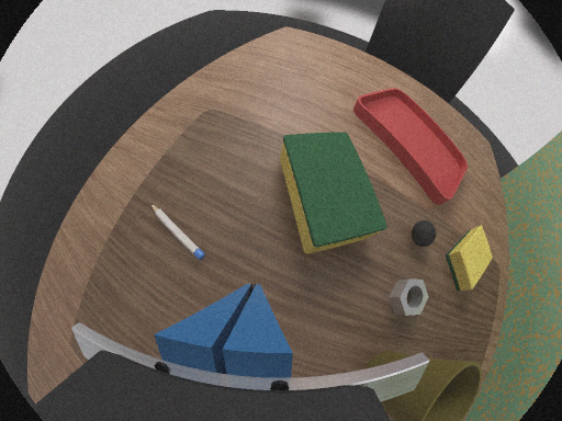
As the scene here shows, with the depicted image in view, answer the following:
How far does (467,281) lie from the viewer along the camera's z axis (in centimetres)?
16.4

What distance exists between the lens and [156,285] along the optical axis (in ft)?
0.52

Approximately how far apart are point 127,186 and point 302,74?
34.1cm

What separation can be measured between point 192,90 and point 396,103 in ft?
1.25

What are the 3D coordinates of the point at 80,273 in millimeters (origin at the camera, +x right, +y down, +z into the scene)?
(-249, 78, 146)

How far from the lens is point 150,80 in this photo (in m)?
1.60

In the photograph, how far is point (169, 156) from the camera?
0.21m

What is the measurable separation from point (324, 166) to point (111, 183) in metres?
0.27

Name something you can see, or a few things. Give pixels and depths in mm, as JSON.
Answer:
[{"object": "pencil", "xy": [178, 232], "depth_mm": 174}, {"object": "sponge", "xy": [329, 191], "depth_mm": 168}, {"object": "nut", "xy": [415, 298], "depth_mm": 169}, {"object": "tray", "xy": [416, 139], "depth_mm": 272}, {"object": "ball", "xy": [424, 234], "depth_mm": 179}, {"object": "cup", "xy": [427, 375], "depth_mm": 76}]

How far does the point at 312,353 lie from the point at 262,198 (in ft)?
0.54

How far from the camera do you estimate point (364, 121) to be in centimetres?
26.6

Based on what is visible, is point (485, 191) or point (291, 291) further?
point (485, 191)

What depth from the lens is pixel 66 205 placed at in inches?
38.76

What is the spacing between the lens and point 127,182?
0.20 m

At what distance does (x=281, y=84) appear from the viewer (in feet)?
0.93

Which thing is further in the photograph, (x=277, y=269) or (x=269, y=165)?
(x=269, y=165)

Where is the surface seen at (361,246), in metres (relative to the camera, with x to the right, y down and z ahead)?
(0.085, 0.038, 0.195)

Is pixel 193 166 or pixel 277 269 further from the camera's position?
pixel 193 166
